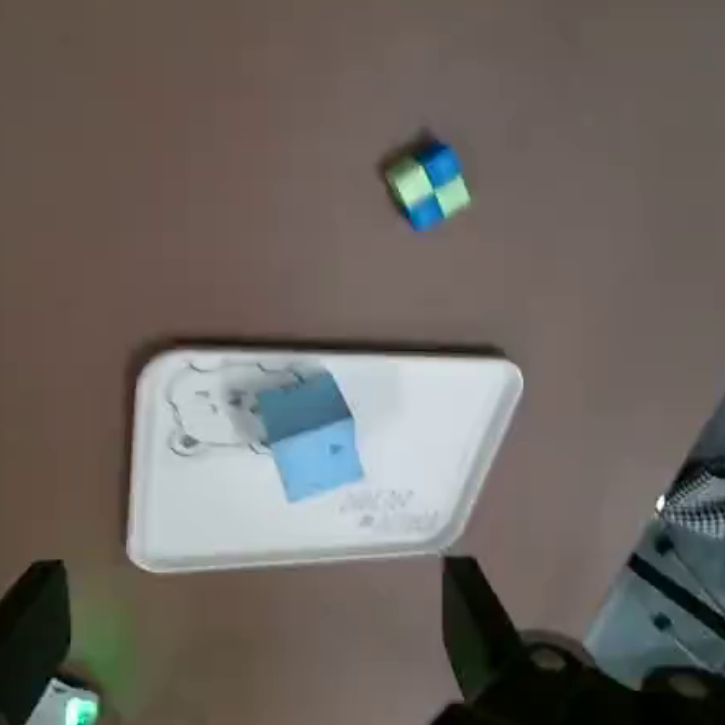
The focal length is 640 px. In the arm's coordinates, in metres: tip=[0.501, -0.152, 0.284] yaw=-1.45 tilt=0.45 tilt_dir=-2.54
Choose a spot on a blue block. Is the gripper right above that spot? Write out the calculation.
Blue block: at (304, 430)
Going straight down, the gripper lands at: (182, 209)
Offset right in the image ≈ 0.067 m
Offset up in the image ≈ -0.147 m
Image right, in the arm's axes = (cos(yaw), sin(yaw)) = (cos(-1.45), sin(-1.45)) = (0.121, -0.993)
Image up, in the arm's axes = (-sin(yaw), cos(yaw)) = (0.993, 0.121)
Move = offset right × image right + offset up × image up = 0.067 × (0.121, -0.993) + (-0.147) × (0.993, 0.121) = (-0.138, -0.084) m
Goal = tip + move = (0.501, -0.152) + (-0.138, -0.084) = (0.363, -0.236) m
Distance to move = √((-0.138)² + (-0.084)²) = 0.162 m
Lined up (within 0.02 m)? 0.162 ≥ 0.02, so no
